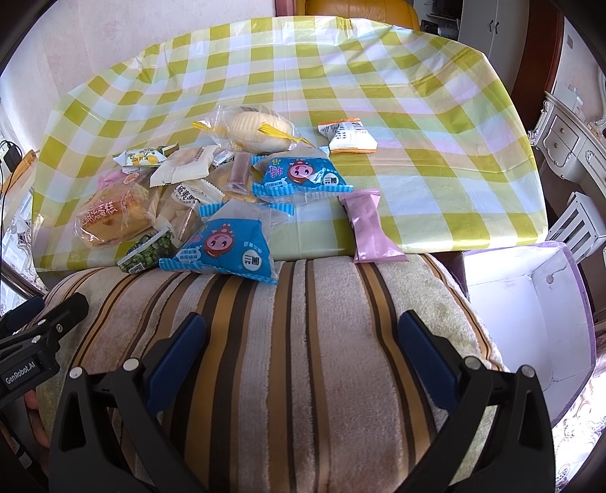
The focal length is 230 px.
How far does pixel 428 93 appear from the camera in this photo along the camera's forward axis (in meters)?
0.326

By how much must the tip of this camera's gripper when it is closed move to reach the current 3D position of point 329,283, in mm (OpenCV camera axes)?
(15, -17, 3)

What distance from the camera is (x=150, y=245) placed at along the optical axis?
0.153m

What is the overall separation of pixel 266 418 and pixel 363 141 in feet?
0.870

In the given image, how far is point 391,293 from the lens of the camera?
125mm

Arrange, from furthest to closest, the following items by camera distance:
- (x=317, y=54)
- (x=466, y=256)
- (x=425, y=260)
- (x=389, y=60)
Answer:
1. (x=317, y=54)
2. (x=389, y=60)
3. (x=466, y=256)
4. (x=425, y=260)

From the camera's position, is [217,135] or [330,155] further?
[330,155]

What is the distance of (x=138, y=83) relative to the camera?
14.90 inches

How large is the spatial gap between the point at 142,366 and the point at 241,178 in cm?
16.9

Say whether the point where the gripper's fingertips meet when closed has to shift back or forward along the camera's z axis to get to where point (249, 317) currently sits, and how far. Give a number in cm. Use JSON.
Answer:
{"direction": "back", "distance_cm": 1.8}

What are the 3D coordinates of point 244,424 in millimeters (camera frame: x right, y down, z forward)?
(-22, 65, 68)

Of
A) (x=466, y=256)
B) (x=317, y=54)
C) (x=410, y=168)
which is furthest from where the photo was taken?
(x=317, y=54)

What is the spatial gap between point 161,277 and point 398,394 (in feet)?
0.514

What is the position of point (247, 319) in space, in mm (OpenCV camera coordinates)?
(-27, 34, 110)

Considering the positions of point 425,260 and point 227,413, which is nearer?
point 227,413

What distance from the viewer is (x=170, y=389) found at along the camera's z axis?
0.064 m

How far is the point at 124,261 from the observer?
141 mm

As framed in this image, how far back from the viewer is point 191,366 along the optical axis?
0.288 ft

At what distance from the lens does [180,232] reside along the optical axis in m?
0.177

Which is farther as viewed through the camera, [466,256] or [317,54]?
[317,54]

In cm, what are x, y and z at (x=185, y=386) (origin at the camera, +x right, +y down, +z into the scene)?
(-5.1, 5.9, 7.9)

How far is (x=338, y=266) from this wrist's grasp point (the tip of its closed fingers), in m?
0.041

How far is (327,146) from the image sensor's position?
0.767 ft

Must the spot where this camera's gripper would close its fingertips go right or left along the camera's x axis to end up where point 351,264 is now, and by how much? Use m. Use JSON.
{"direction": "right", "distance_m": 0.032}

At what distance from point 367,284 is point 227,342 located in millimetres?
84

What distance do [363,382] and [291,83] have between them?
1.654ft
